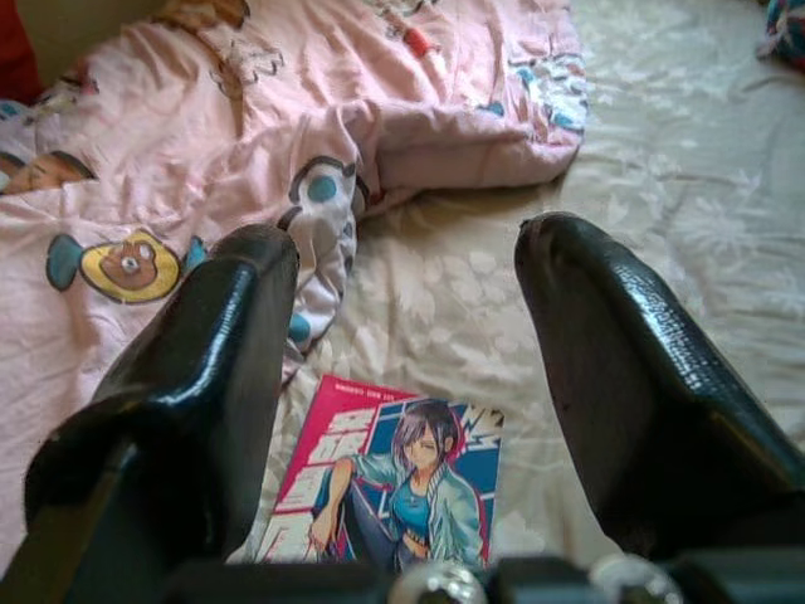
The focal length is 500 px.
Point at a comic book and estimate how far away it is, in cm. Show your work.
Pixel: (390, 483)
Edge pixels: (289, 466), (495, 493)
Size in the image = √((495 − 289)² + (493 − 466)²) = 208 px
Physical size ≈ 14.9 cm
Distance from the camera = focal length × physical size ÷ size in the image = 500 × 14.9 ÷ 208 = 35.8 cm
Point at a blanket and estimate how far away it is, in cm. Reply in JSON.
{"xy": [286, 145], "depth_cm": 47.0}
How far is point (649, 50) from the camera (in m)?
0.82
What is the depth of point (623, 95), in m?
0.73
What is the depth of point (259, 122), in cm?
59.0
